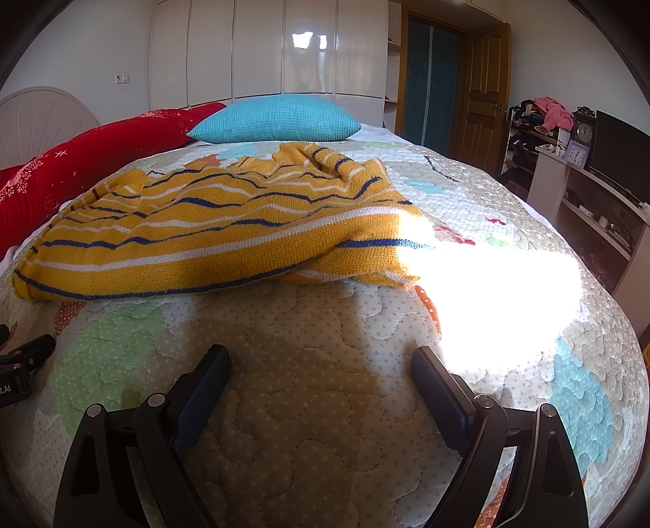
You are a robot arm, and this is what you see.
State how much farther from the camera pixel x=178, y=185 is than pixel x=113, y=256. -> ~0.085 m
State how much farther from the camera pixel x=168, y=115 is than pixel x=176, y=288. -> ~0.539 m
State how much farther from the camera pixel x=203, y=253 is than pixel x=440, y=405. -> ~0.038 m
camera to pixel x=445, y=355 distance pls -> ~0.108 m
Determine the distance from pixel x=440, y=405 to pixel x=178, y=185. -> ~0.260 m
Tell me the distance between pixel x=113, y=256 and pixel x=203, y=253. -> ~0.071 m
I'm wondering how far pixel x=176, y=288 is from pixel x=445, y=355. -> ~0.141 m
